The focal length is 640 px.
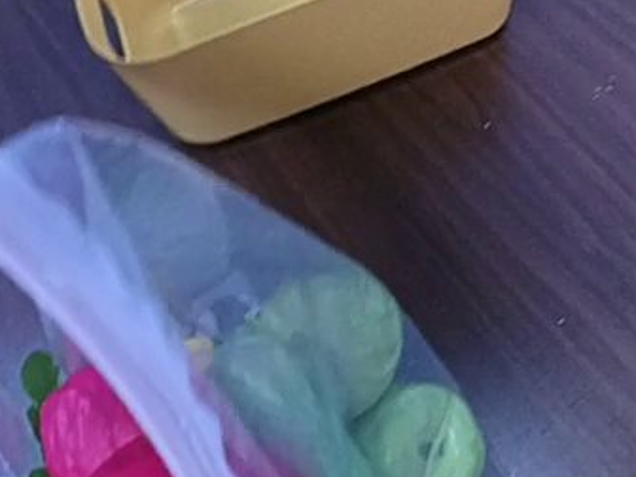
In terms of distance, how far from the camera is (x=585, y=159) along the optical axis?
412mm

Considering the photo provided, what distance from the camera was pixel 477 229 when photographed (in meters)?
0.40

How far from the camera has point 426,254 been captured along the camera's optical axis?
1.320 feet

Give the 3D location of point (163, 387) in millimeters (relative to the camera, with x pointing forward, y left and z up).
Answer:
(125, 31, -30)

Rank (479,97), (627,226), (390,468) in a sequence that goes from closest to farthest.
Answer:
(390,468)
(627,226)
(479,97)

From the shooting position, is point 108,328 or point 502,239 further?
point 502,239

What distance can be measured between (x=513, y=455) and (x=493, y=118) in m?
0.23

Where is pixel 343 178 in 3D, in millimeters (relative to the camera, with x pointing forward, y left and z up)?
(438, -17, 41)

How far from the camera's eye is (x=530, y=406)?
348mm

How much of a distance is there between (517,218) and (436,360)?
108 mm

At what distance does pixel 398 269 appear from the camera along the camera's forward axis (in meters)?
0.40

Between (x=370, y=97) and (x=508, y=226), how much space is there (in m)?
0.14

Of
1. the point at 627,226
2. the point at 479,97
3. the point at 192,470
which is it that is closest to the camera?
the point at 192,470

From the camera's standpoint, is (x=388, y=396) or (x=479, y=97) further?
(x=479, y=97)

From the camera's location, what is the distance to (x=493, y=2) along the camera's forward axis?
1.388 ft

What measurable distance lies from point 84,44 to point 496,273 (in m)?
0.42

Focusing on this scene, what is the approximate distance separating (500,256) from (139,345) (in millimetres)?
307

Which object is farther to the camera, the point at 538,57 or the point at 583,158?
the point at 538,57

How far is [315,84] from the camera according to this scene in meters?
0.43

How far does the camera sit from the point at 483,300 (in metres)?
0.38

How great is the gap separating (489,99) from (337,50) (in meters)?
0.12

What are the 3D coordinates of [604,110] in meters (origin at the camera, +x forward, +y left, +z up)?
(0.427, -0.205, 0.096)

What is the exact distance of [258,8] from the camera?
0.53 m
